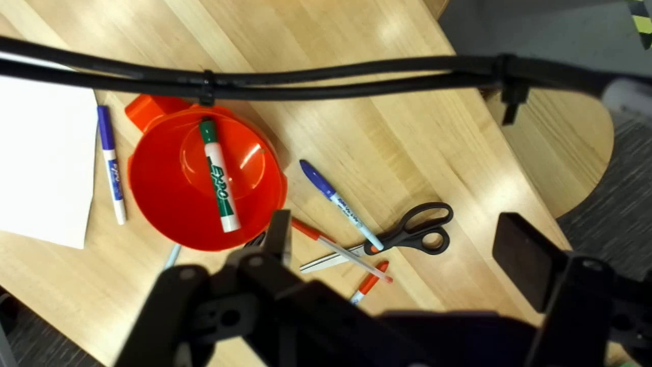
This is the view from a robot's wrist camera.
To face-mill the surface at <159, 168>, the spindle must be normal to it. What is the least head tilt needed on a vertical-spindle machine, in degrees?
Around 77°.
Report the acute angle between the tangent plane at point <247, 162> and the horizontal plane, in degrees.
Around 3°.
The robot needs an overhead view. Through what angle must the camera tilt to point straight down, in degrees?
Around 21°.
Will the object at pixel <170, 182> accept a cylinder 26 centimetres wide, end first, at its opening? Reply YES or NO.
NO.
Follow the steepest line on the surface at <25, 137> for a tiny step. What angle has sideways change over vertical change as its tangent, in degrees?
Around 88°.
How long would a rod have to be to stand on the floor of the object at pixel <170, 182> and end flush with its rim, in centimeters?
Around 7 centimetres.
